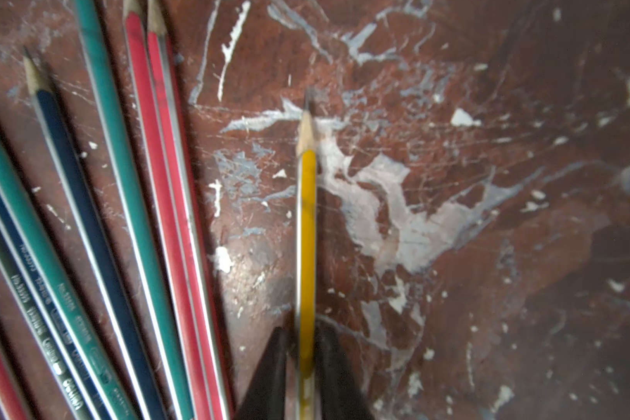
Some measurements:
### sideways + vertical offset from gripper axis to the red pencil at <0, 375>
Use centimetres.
13.4 cm left, 3.2 cm down.

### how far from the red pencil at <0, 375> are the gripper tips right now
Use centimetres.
About 13.8 cm.

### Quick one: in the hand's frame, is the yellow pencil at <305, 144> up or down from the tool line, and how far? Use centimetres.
6.0 cm up.

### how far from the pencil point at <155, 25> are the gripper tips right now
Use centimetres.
About 11.5 cm.

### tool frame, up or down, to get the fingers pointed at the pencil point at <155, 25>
Up.

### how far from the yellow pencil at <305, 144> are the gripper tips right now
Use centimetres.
About 6.5 cm.

